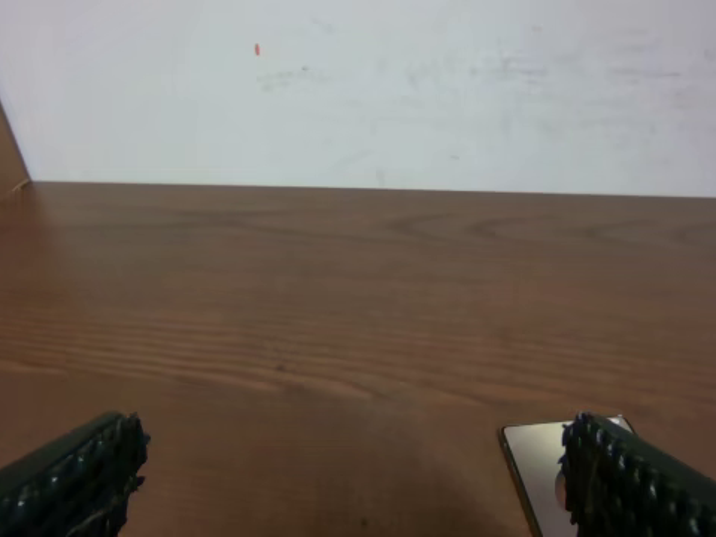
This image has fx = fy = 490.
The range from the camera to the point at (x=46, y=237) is 20.7 inches.
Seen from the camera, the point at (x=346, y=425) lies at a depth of 11.8 inches.
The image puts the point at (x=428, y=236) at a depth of 19.9 inches.
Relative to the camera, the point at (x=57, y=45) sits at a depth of 22.5 inches.
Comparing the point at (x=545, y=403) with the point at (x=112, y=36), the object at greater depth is the point at (x=112, y=36).
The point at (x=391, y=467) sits 10.8 inches from the camera.
